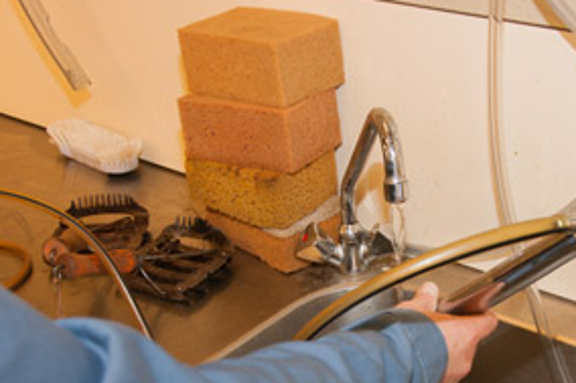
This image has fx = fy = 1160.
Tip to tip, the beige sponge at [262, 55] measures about 0.6 ft.
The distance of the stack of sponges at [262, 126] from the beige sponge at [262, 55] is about 0.3 ft.
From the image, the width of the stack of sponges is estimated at 0.6 ft.
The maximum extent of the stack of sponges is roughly 0.9 ft.
